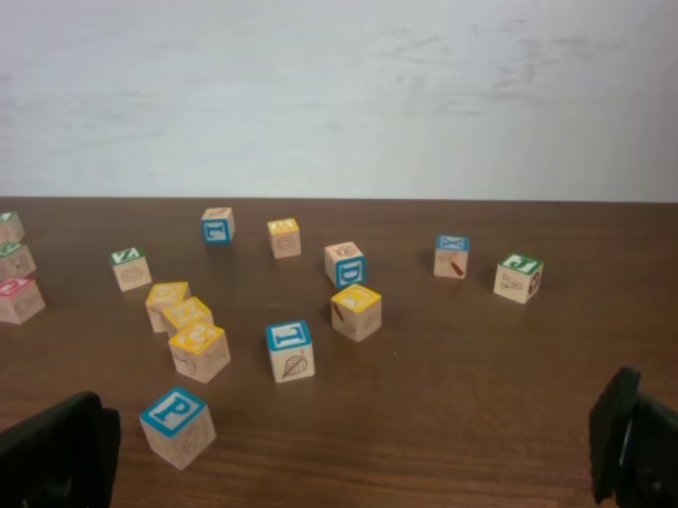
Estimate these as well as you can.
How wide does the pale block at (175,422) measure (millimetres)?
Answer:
41 millimetres
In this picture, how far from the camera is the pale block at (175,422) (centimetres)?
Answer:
27.0 centimetres
